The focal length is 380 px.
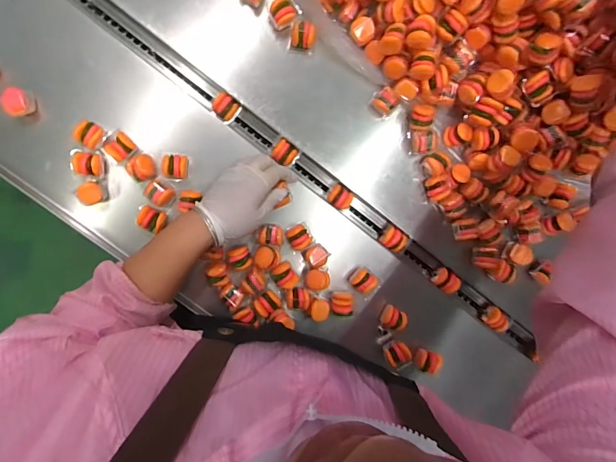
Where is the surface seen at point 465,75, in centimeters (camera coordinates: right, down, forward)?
(21.0, -20.9, 53.8)

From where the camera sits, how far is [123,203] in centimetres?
66.2

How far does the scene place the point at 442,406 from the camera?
1.104 feet

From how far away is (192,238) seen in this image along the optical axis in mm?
436

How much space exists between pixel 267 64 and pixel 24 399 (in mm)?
469

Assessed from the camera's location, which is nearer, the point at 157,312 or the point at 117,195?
the point at 157,312

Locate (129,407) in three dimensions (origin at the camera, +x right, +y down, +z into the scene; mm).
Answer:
(-111, 109, 230)

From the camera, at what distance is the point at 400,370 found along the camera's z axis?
0.581 m

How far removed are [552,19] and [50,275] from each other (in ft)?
4.388

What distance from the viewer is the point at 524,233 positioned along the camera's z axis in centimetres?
59.1

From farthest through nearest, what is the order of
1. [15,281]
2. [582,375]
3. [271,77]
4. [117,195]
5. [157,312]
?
[15,281], [117,195], [271,77], [157,312], [582,375]

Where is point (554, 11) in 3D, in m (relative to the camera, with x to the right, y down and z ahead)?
(0.292, -0.262, 0.485)

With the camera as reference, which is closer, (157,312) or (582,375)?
(582,375)

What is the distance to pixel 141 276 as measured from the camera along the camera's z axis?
1.358ft

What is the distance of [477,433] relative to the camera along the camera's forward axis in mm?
289

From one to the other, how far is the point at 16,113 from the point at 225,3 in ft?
1.008

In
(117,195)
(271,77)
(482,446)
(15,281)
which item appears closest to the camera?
(482,446)

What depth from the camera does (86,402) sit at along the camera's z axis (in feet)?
0.704

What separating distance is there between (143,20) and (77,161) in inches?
8.12

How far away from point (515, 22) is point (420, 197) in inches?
9.32

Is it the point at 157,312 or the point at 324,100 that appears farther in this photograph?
the point at 324,100

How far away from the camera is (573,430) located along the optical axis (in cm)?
27.9

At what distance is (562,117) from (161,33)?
1.752ft
